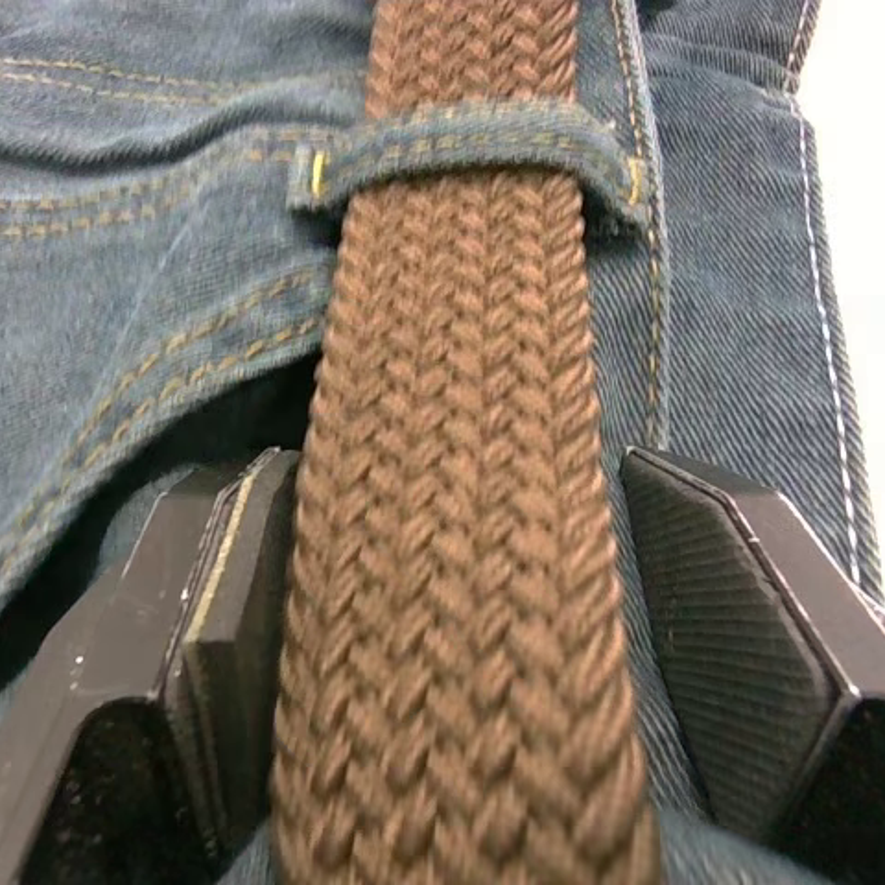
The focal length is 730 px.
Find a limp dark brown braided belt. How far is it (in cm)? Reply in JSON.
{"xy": [458, 745], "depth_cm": 5.6}
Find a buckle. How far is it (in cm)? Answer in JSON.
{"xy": [836, 755], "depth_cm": 5.6}
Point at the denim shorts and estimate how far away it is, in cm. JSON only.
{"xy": [82, 277], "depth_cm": 11.0}
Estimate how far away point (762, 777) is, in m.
0.06
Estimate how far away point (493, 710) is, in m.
0.06
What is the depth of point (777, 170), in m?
0.12
